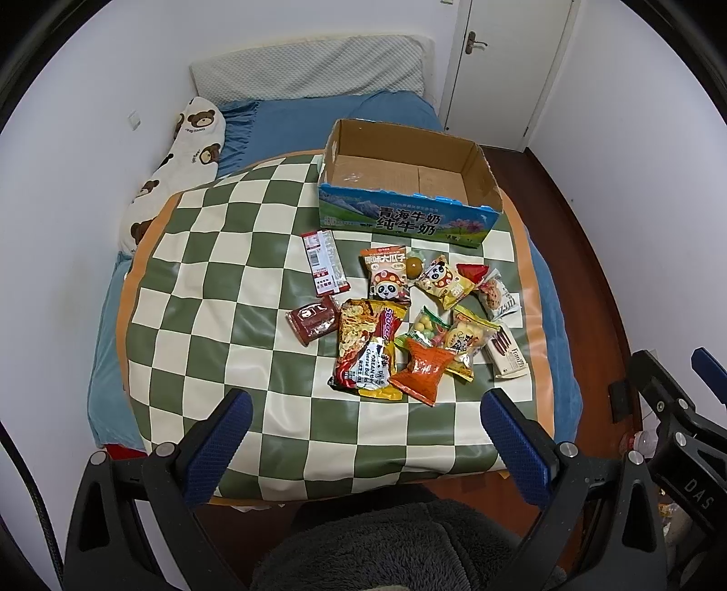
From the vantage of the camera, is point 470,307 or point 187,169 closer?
point 470,307

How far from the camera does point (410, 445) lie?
0.398 m

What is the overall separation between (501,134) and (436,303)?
7.268 feet

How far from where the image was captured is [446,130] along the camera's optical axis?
1.822 m

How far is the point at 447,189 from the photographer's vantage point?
60.1cm

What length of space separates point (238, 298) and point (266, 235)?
0.133 meters

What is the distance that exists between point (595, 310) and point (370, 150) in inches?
67.78

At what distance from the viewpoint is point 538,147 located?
5.808ft

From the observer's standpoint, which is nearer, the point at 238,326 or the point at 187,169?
the point at 238,326

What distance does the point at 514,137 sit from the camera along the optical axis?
1835mm

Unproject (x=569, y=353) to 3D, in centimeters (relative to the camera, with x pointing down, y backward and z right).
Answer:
(10.2, -47.9, 44.6)

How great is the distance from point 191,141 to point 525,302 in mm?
1561

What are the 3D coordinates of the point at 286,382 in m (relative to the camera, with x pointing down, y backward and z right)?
(0.124, -0.435, -0.125)

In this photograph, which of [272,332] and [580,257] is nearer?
[272,332]

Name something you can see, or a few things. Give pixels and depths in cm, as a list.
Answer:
- green-and-cream checked cloth (217, 328): 44.2 cm
- bear-print pillow (181, 155): 101.2 cm
- white biscuit pack (509, 355): 44.2 cm
- dark red bar (313, 318): 46.7 cm
- orange packet (420, 371): 42.3 cm
- grey headboard cushion (308, 68): 120.7 cm

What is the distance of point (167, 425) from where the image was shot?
37.4cm

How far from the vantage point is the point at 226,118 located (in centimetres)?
126.0

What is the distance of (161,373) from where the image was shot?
1.289ft
